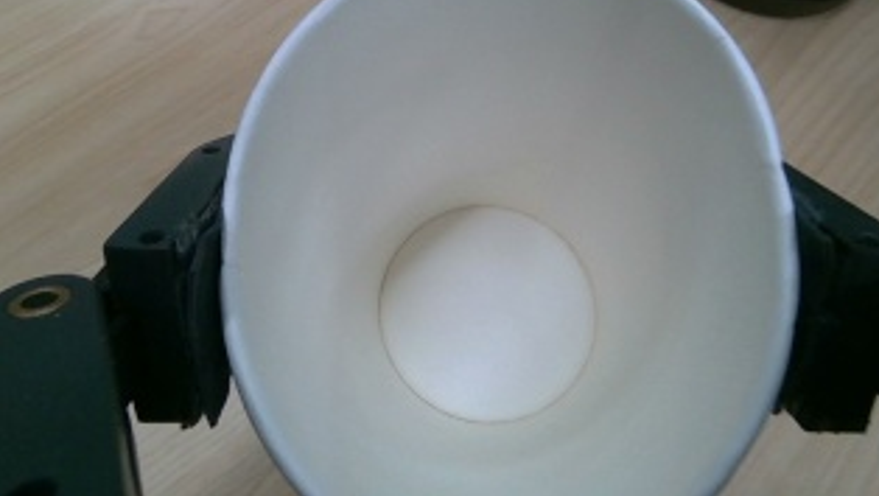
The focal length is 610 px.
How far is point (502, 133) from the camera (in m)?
0.11
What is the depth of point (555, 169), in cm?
11.6
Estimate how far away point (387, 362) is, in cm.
11.8
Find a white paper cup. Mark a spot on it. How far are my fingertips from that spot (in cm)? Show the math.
Where the fingertips would meet: at (466, 197), depth ≈ 11.2 cm
White paper cup: at (508, 270), depth ≈ 13.1 cm
Ahead = object depth - fingertip depth = 13.1 - 11.2 = 1.9 cm
Right of the fingertips ≈ 1.1 cm
Down from the fingertips ≈ 1.7 cm
Distance = √(ahead² + right² + down²) = √(1.9² + 1.1² + 1.7²) = 2.8 cm
